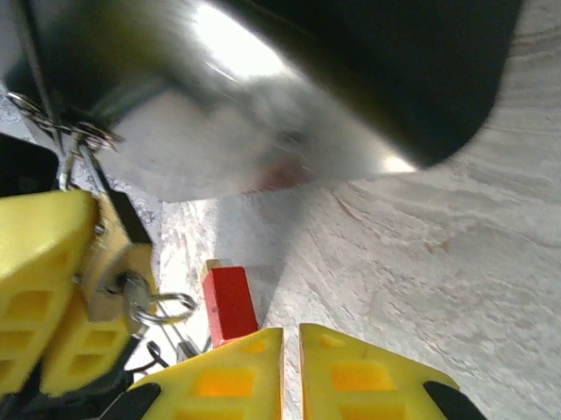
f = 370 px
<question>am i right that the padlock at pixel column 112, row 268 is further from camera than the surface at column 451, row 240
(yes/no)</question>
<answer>No.</answer>
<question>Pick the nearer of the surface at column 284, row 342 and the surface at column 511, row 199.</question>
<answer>The surface at column 511, row 199.</answer>
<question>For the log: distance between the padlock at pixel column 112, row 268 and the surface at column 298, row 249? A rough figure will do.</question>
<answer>15 cm.</answer>
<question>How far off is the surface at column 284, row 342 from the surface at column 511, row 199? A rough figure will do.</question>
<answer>18 cm.</answer>
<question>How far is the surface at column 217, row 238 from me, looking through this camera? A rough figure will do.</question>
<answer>38 cm.</answer>
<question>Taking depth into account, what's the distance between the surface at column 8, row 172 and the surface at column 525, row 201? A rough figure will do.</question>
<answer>20 cm.</answer>
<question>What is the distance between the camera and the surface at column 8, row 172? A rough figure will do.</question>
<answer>16 cm.</answer>
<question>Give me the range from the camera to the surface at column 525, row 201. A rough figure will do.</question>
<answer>12 cm.</answer>
